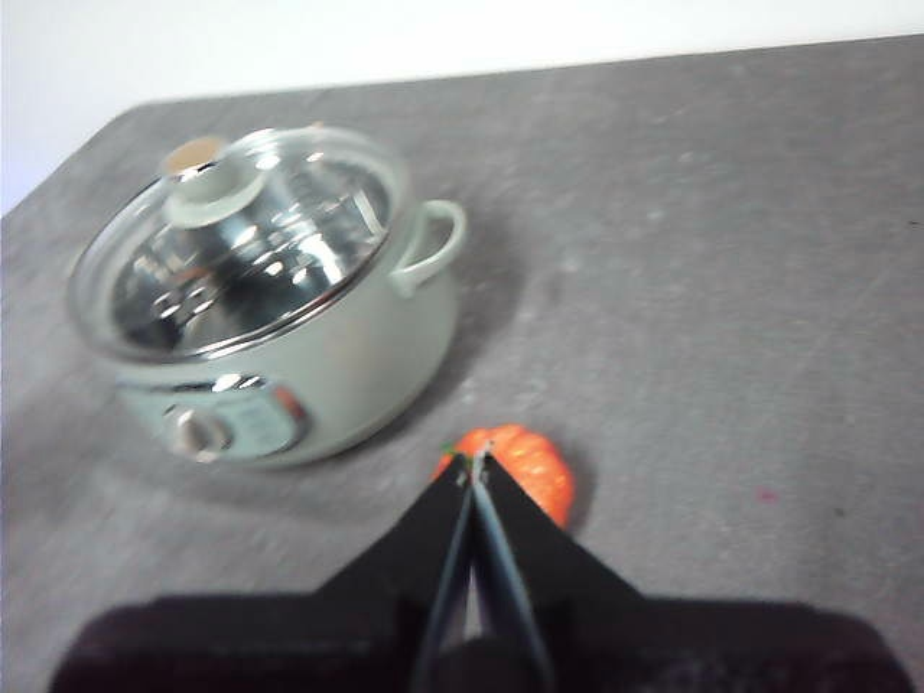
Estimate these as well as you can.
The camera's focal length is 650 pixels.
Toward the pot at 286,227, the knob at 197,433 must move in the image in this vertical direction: up.
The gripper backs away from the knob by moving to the right.
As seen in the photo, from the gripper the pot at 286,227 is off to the left.
